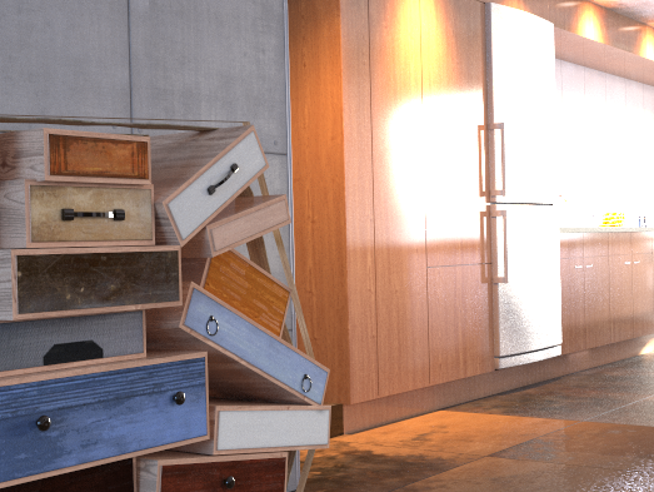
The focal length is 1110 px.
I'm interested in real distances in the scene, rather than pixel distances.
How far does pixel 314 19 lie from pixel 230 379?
2954 millimetres

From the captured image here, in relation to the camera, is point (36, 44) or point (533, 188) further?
point (533, 188)

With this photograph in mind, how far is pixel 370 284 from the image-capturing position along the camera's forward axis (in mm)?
5769

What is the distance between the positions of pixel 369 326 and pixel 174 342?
290 centimetres

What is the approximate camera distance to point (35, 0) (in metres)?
3.37

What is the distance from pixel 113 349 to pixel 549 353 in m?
5.21

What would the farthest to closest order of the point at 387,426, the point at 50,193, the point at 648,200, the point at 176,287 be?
1. the point at 648,200
2. the point at 387,426
3. the point at 176,287
4. the point at 50,193

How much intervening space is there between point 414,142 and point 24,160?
393 cm

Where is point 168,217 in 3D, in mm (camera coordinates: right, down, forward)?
(-390, -71, 2705)

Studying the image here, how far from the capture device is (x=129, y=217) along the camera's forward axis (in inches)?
104

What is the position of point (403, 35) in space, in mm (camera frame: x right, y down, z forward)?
(415, -1150, 6090)

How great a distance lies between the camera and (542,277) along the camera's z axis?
734 cm

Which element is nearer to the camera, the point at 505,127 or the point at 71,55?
the point at 71,55

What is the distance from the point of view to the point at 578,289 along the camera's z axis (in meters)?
8.01

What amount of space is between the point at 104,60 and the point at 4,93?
43 centimetres

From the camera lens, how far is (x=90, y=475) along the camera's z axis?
2.59 metres

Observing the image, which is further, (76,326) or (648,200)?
(648,200)

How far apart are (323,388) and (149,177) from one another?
97 cm

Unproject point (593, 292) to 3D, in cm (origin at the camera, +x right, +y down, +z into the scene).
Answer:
(196, 34, 823)

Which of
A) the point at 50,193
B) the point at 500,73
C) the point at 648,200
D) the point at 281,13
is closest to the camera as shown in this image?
the point at 50,193

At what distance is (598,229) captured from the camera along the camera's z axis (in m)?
8.31

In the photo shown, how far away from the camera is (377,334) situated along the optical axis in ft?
19.1

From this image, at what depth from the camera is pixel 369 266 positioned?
18.9ft
